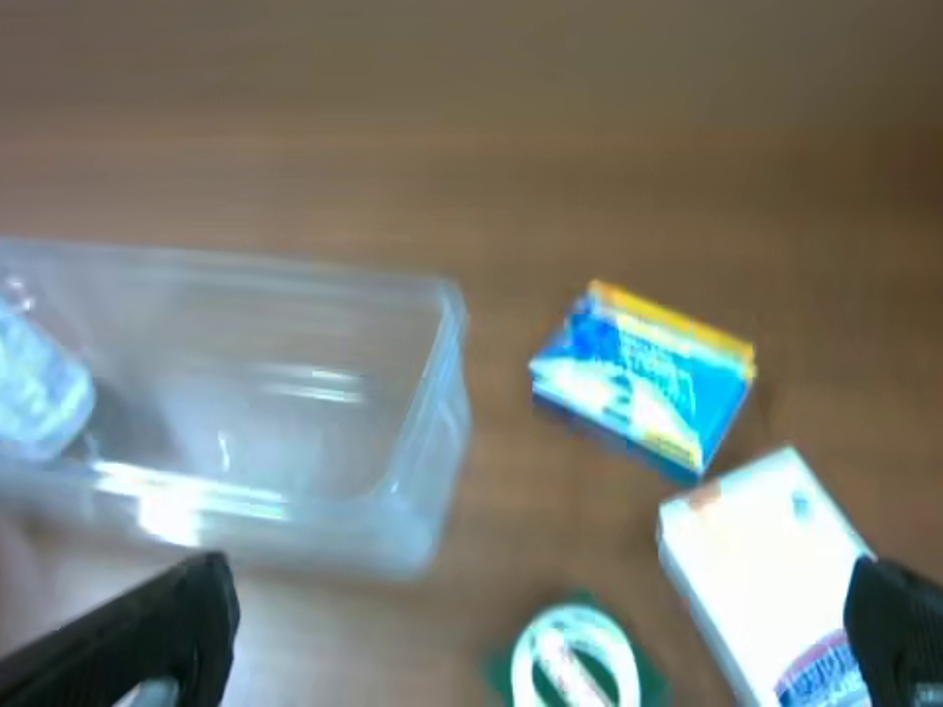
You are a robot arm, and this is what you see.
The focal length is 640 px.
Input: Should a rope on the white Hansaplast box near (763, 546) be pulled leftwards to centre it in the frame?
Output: Yes
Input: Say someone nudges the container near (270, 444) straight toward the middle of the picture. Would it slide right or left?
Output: Right
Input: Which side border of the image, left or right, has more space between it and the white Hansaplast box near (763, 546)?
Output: Left
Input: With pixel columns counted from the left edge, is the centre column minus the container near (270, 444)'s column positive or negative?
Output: Positive
